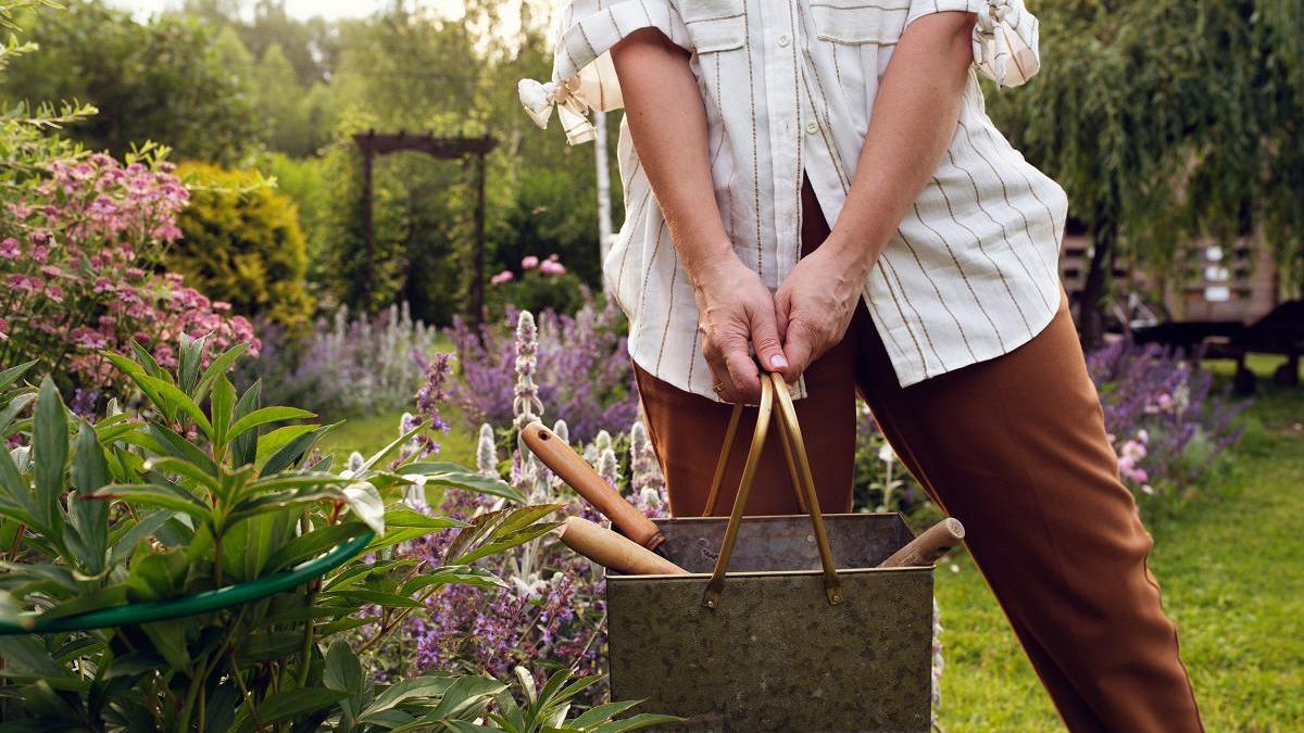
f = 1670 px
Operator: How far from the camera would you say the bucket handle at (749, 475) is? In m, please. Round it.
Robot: 1.39 m
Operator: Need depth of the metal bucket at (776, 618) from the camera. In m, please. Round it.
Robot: 1.41 m
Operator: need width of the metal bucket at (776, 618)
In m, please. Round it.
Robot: 0.27 m
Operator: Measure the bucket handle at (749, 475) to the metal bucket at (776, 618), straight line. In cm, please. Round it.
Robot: 13 cm
